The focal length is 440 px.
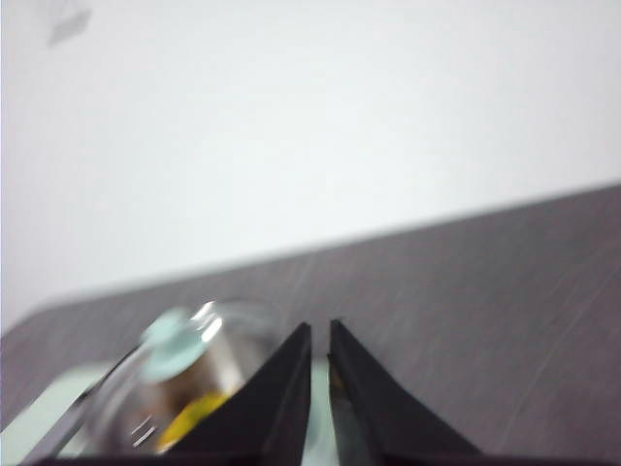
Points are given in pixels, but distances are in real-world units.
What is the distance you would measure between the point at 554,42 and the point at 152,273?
79.9 centimetres

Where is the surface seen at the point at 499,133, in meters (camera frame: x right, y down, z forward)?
(0.273, -0.148, 0.663)

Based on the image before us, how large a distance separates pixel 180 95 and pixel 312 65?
230mm

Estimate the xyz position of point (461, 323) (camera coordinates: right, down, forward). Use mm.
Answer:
(163, 105, 499)

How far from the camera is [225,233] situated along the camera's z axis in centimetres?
82.7

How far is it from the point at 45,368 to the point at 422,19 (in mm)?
805

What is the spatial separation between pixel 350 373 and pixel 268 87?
0.67 metres

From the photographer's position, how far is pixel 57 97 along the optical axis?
2.528 feet

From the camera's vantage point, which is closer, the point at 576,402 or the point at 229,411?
the point at 229,411

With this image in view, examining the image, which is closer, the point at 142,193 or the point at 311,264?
the point at 311,264

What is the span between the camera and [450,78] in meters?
0.65

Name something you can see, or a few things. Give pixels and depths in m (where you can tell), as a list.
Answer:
- lid (179, 341): 0.325 m
- yellow pumpkin (189, 418)

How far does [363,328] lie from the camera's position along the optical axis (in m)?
0.55

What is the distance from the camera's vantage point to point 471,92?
64.9 centimetres

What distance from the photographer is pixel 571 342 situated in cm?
42.6

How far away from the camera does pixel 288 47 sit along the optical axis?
673 millimetres

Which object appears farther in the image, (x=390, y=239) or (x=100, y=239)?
(x=100, y=239)

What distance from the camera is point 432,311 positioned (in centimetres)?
53.6
